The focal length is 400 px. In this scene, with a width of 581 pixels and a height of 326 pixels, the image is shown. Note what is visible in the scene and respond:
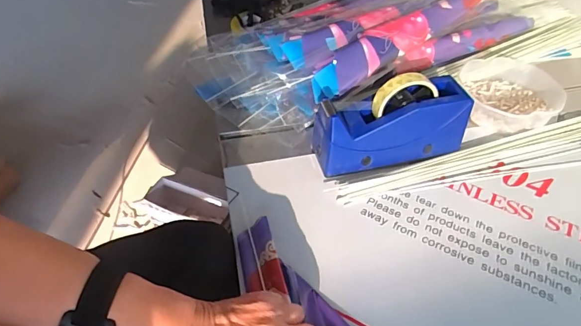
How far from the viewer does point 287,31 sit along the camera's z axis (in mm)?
617

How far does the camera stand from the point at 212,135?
47.62 inches

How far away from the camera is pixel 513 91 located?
0.646m

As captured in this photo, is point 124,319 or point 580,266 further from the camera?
point 580,266

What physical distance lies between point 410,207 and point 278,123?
233mm

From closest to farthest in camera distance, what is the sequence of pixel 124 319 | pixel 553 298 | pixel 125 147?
pixel 124 319, pixel 553 298, pixel 125 147

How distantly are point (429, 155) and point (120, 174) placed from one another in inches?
35.12

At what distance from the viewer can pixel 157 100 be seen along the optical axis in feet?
4.488

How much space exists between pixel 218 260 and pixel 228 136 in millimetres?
206

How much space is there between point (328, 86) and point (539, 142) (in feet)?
1.066

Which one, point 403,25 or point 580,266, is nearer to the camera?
point 580,266

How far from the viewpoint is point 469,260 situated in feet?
1.477

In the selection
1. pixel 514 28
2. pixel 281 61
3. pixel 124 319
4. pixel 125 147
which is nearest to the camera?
pixel 124 319

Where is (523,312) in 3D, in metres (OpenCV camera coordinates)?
(0.242, 0.155, 0.405)

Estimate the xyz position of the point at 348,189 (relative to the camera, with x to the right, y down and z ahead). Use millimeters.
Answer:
(77, 35, 517)

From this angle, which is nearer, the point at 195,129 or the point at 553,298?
the point at 553,298

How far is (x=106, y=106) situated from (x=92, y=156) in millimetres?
255

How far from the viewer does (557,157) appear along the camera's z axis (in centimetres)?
55.6

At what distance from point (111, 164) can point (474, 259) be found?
3.410 feet

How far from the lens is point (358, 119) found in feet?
1.715

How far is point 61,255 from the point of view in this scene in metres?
0.296

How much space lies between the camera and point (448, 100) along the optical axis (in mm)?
496

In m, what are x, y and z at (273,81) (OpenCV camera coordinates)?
(-0.024, -0.119, 0.578)
